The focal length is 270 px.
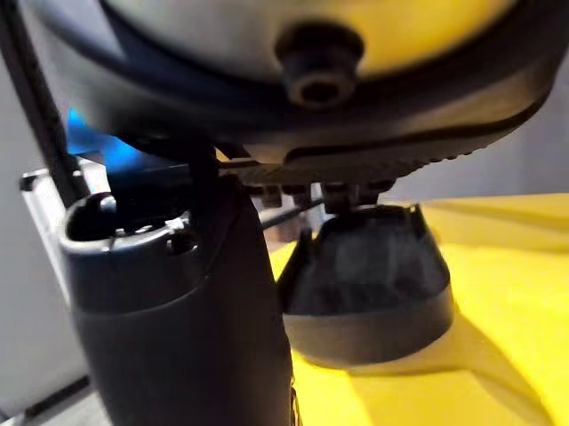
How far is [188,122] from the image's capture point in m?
0.055

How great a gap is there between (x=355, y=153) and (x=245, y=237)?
35mm

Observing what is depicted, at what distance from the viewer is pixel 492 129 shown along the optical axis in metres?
0.061

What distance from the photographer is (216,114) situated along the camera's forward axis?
0.052 metres

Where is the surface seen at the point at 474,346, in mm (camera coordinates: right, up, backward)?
(110, -77, -160)

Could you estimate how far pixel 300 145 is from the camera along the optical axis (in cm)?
6.2

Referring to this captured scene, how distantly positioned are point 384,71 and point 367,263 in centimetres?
9.1

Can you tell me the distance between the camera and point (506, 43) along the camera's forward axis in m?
0.044

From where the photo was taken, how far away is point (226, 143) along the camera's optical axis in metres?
0.061

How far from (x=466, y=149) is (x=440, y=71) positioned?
1.07 inches

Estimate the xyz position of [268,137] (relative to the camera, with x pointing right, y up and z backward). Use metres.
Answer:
(-0.005, 0.017, -0.058)

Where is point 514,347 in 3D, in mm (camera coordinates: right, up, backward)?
(131, -76, -155)

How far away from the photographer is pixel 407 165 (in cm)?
7.2

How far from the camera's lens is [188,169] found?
0.061 metres

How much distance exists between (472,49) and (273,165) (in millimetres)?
48

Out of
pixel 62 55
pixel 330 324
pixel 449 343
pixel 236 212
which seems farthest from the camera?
pixel 449 343

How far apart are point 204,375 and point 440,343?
0.533 feet

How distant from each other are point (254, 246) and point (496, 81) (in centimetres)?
6.2

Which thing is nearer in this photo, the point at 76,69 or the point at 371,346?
the point at 76,69

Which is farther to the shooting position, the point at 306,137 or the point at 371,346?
the point at 371,346

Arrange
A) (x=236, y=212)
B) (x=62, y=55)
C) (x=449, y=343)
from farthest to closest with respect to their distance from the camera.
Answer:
(x=449, y=343) > (x=236, y=212) > (x=62, y=55)

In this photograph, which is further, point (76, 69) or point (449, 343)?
point (449, 343)

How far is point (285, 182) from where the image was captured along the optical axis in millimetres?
88
